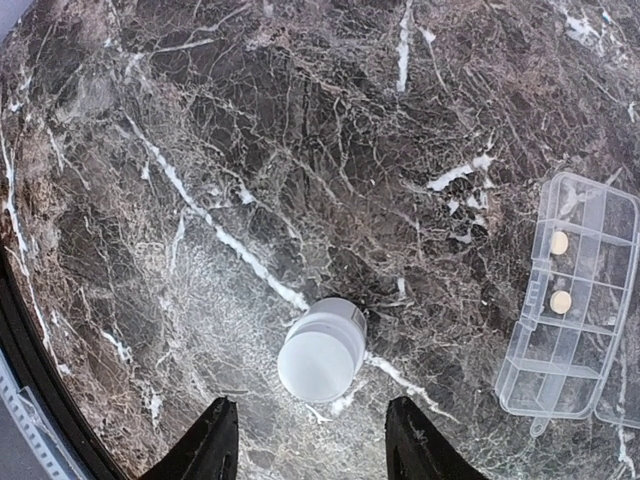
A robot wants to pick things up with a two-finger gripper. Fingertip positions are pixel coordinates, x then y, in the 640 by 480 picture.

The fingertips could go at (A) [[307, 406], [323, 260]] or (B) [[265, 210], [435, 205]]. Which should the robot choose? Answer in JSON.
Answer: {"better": "A", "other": "misses"}

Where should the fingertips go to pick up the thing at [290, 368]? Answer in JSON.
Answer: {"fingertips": [[272, 316], [382, 360]]}

